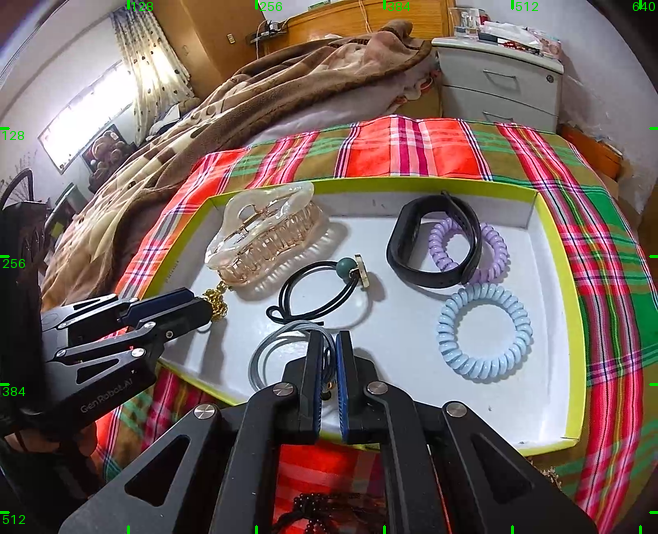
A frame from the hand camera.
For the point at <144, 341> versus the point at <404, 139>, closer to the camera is the point at <144, 341>.
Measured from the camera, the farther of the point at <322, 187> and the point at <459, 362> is the point at <322, 187>.
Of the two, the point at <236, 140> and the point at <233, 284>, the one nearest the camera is the point at <233, 284>.
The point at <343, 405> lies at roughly 7.0 cm from the camera.
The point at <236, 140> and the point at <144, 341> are 45.1 cm apart.
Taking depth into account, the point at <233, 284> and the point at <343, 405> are 13.2 cm apart.
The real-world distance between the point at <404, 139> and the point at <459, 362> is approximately 21.6 cm.
